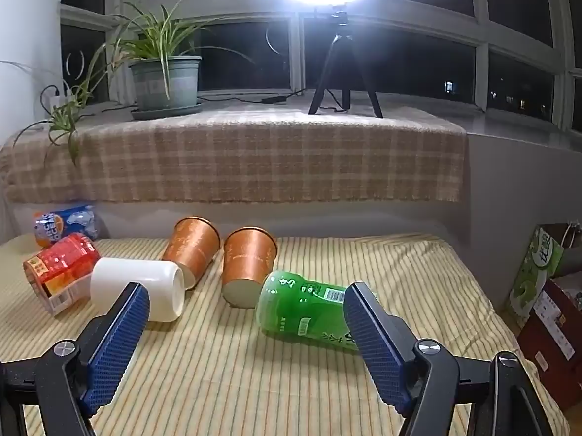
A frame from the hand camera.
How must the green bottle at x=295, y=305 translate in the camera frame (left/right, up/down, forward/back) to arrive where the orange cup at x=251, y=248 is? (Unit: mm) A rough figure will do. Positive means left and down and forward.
(41, -45, 83)
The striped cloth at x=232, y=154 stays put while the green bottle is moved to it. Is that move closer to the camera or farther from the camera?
farther
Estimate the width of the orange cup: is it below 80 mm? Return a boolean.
True
